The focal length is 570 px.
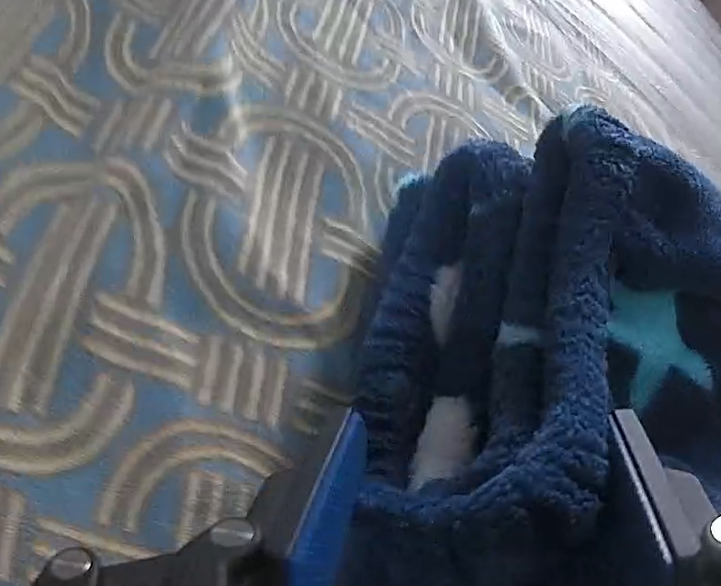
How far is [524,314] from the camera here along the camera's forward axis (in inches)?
4.72

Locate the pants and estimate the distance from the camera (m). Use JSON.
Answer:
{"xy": [597, 400], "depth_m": 0.098}

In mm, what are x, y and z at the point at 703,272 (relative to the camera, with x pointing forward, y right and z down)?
(119, 82, -5)

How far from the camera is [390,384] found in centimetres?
13.2

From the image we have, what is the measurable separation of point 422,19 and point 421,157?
8.4 centimetres

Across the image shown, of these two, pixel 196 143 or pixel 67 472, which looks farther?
pixel 196 143

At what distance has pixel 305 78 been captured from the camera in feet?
0.57

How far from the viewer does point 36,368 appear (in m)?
0.11

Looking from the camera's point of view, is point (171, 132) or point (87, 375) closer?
point (87, 375)

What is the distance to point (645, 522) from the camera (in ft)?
0.24

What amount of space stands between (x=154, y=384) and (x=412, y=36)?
173mm

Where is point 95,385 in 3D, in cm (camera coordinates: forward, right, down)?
(11.4, -5.9, 2.0)

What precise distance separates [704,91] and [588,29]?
1.038ft

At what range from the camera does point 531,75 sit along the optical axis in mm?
268

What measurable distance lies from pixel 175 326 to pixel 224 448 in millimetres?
30

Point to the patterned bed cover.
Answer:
(0, 217)

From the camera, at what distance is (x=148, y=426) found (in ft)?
0.38

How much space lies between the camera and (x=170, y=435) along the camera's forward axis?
0.390ft

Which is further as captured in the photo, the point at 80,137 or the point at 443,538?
the point at 80,137
